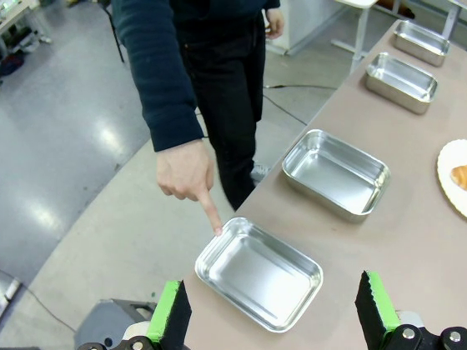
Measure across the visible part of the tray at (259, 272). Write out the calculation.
Physical size: about 12.9 cm
Opposite edges: (236, 305), (281, 241)
Size in the image = sqrt((281 - 236)^2 + (305 - 241)^2) = 78 px
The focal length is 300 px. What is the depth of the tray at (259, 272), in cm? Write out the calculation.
Depth = focal length * physical size / size in the image = 300 * 12.9 / 78 = 49.6 cm
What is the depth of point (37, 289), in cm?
145.8
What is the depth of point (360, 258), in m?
0.509
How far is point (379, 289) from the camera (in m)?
0.116
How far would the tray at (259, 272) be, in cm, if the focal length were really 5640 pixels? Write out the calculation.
Depth = focal length * physical size / size in the image = 5640 * 12.9 / 78 = 932.8 cm
